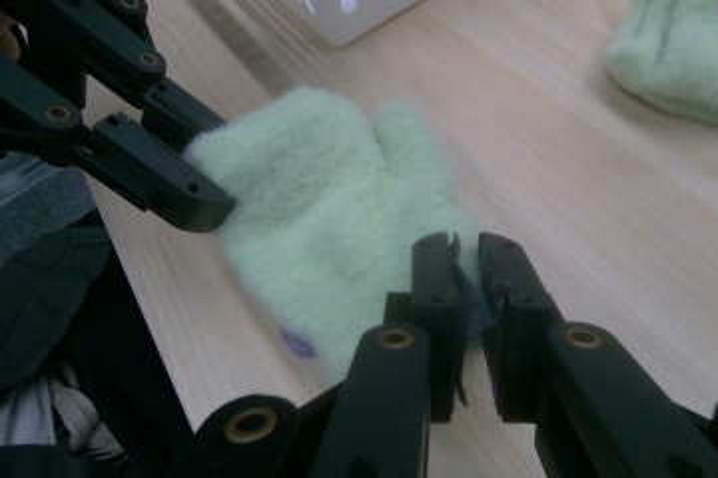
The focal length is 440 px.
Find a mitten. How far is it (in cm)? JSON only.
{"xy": [330, 210], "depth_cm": 11.9}
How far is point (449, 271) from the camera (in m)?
0.083
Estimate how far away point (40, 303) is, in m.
0.269
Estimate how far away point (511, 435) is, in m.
0.131
